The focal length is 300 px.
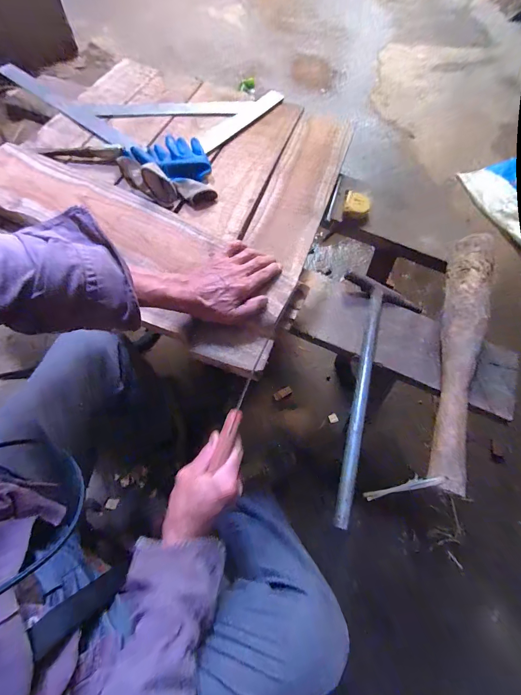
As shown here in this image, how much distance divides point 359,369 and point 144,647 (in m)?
0.434

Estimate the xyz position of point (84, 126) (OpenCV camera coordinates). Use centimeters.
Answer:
(-39.3, -49.2, 66.2)

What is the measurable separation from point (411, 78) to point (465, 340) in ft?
7.425

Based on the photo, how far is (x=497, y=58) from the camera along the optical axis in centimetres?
176.4

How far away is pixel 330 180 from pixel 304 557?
0.740 m

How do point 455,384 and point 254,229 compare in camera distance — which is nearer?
point 455,384

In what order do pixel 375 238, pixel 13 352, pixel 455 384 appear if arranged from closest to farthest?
pixel 455 384, pixel 375 238, pixel 13 352

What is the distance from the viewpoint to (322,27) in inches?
75.61

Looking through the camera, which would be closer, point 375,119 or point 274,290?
point 274,290

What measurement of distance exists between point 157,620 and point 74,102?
3.312 ft

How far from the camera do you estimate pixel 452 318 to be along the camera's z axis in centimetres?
50.3

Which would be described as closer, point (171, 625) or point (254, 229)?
point (171, 625)

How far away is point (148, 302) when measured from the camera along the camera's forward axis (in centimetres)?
40.7

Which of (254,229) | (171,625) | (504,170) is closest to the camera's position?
(171,625)

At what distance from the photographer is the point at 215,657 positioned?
368mm

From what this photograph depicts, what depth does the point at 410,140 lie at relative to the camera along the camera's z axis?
1594mm

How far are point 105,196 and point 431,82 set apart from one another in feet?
7.573

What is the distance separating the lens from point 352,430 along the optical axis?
1.467 ft

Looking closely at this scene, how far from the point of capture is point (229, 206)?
593 millimetres

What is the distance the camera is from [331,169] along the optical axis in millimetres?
658

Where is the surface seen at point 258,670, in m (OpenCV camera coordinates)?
(-0.003, 0.382, 0.356)

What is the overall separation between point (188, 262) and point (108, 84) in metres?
0.610

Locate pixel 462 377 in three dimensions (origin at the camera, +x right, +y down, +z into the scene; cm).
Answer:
(31.7, 4.6, 46.8)
